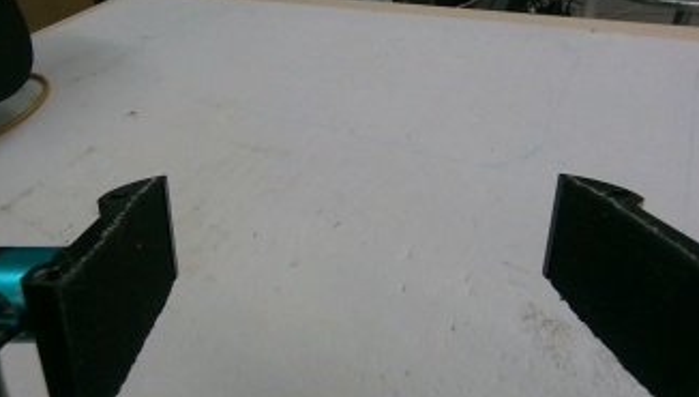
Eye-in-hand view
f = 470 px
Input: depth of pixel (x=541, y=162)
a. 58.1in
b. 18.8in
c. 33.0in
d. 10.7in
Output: d.
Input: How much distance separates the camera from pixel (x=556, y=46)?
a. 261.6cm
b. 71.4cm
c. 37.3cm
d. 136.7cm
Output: c.
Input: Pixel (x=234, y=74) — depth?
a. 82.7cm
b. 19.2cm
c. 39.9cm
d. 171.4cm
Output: c.
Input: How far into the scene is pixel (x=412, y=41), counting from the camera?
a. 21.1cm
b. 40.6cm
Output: b.
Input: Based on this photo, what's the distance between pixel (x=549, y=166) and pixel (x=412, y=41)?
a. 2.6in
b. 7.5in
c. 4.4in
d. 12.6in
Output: b.
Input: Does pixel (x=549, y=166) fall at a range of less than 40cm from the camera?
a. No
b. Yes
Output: b.
